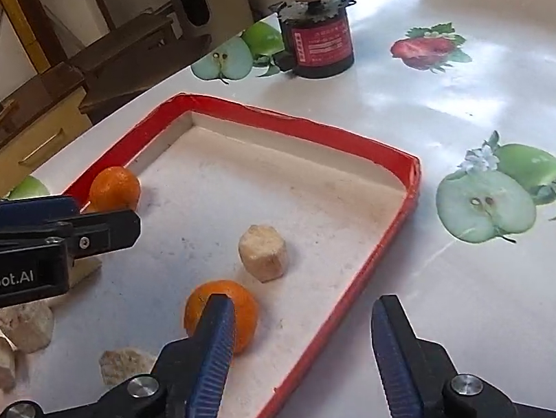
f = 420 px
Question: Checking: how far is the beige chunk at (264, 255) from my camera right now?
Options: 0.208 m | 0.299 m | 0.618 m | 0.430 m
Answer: 0.208 m

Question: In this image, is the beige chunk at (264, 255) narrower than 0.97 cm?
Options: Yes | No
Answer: No

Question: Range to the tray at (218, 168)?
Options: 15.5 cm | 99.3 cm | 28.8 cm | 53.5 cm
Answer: 28.8 cm

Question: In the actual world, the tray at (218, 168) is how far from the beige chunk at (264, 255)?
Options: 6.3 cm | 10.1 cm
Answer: 10.1 cm

